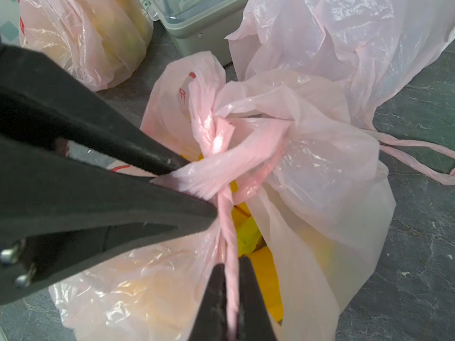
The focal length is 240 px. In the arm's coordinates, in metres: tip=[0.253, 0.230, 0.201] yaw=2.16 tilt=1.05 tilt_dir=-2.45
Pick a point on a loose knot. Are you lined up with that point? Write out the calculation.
Loose knot: at (214, 134)
Where the gripper would land if lowered vertically: (230, 284)
Error right in the picture ≈ -0.005 m
Error up in the picture ≈ 0.057 m
Picture right, in the arm's axes = (cos(yaw), sin(yaw)) = (cos(2.16), sin(2.16)) = (-0.556, 0.831)
Picture up, in the arm's axes = (-sin(yaw), cos(yaw)) = (-0.831, -0.556)
Move = error right × picture right + error up × picture up = -0.005 × (-0.556, 0.831) + 0.057 × (-0.831, -0.556) = (-0.045, -0.036) m
Target = tip + move = (0.253, 0.230) + (-0.045, -0.036) = (0.208, 0.194) m
Length of the move = √((-0.045)² + (-0.036)²) = 0.058 m
Lined up (within 0.02 m)? 0.058 ≥ 0.02, so no
